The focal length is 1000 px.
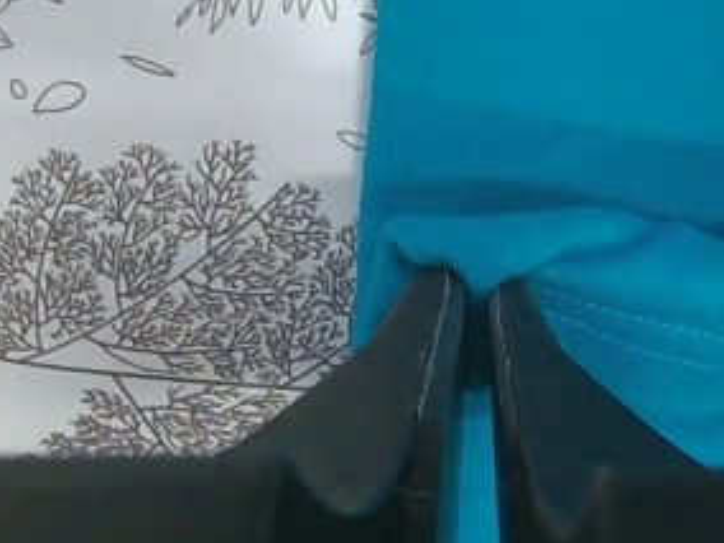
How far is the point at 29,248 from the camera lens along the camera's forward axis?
0.573ft

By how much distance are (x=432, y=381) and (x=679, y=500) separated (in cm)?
7.1

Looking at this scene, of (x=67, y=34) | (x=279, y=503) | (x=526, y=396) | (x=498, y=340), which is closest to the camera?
(x=279, y=503)

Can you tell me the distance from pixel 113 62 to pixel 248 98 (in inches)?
0.88

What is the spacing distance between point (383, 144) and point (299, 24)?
24 mm

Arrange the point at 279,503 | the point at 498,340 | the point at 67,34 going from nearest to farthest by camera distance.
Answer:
1. the point at 279,503
2. the point at 498,340
3. the point at 67,34

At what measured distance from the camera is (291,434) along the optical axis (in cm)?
8.8

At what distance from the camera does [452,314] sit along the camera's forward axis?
13.3cm

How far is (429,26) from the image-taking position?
0.16 meters

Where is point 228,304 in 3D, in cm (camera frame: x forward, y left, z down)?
(18.0, 2.3, 0.5)

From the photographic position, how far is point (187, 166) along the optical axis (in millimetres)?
172

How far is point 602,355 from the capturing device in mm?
176

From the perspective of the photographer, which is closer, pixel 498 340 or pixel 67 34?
pixel 498 340

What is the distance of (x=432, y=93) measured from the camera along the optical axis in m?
0.17

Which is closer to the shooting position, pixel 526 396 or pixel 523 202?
pixel 526 396

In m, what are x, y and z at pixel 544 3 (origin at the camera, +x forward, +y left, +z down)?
(0.164, -0.031, -0.045)

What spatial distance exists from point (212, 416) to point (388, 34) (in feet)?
0.25

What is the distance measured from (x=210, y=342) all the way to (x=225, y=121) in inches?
1.56

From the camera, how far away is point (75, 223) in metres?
0.17

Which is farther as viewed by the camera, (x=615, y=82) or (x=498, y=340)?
(x=615, y=82)

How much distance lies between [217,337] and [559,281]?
0.06m

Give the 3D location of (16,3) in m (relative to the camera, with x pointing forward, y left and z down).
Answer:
(0.162, 0.055, -0.043)

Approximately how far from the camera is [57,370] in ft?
0.60
